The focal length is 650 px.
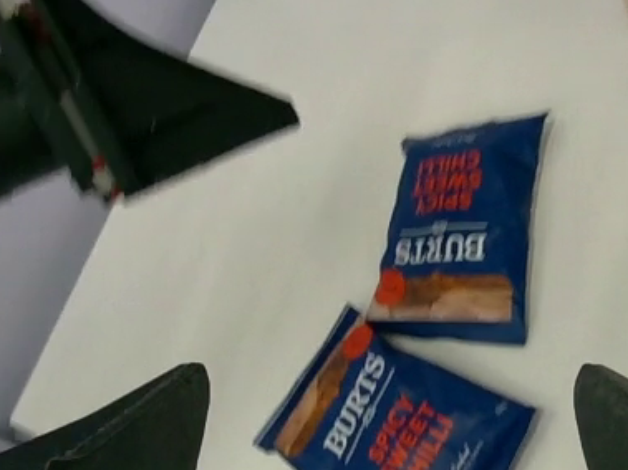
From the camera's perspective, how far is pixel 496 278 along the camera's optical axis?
0.46m

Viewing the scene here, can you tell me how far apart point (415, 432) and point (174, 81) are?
0.939 feet

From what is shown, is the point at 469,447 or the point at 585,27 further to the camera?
the point at 585,27

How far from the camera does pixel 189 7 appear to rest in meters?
1.01

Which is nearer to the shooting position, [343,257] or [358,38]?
[343,257]

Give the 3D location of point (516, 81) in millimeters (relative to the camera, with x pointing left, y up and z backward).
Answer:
(-178, 135, -567)

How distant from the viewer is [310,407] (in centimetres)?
50.3

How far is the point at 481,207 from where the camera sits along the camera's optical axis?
19.24 inches

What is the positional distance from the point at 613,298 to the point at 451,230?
0.13 metres

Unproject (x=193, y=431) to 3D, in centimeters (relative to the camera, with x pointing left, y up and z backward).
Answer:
(2.6, -4.3, -14.1)

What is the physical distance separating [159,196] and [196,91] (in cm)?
57.6

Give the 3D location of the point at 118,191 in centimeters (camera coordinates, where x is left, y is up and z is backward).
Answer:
(7.7, 1.7, -27.1)

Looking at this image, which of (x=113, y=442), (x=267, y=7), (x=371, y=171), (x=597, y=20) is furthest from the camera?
(x=267, y=7)

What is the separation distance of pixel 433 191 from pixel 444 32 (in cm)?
21.7

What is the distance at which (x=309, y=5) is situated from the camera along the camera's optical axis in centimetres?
83.3

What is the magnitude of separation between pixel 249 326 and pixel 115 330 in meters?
0.21

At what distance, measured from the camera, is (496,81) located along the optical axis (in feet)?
1.91

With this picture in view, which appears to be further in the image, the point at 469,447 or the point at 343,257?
the point at 343,257

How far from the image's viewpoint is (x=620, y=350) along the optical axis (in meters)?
0.40

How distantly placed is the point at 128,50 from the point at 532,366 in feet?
1.06

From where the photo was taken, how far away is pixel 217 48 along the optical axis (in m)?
0.92

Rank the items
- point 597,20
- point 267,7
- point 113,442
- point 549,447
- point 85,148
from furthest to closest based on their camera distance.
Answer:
point 267,7, point 597,20, point 549,447, point 85,148, point 113,442

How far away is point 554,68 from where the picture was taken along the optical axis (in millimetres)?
548
